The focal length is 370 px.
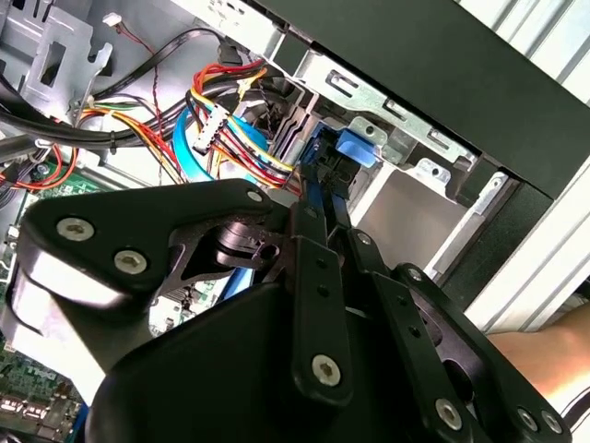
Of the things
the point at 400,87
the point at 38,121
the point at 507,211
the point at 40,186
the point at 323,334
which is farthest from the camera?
the point at 40,186

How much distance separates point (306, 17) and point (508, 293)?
0.39m

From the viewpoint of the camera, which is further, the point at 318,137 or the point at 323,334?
the point at 318,137

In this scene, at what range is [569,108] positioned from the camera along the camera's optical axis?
0.14m

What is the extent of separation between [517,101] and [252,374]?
0.460ft

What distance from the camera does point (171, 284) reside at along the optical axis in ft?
0.31

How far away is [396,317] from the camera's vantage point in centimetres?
8.6

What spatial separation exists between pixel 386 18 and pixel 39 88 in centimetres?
21.5

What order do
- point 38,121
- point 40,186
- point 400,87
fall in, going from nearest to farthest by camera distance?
point 400,87 → point 38,121 → point 40,186

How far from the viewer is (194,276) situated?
0.10 meters

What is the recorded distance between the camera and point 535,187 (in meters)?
0.15

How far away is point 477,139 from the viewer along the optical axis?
0.14 meters

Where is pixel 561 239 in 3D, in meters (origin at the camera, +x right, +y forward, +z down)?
(0.279, 0.375, 0.021)

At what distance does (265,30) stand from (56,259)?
0.340 ft

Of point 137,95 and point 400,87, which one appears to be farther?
point 137,95

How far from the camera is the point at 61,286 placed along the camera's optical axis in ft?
0.22

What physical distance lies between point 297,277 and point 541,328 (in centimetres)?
45.7

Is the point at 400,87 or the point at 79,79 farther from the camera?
the point at 79,79

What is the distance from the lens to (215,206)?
0.10 meters

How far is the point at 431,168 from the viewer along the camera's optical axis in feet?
0.53

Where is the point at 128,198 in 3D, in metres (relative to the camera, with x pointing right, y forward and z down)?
(-0.038, 0.084, -0.005)

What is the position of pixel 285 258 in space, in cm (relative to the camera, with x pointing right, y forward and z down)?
(-0.2, 9.9, 1.1)

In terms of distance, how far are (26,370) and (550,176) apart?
44.6cm
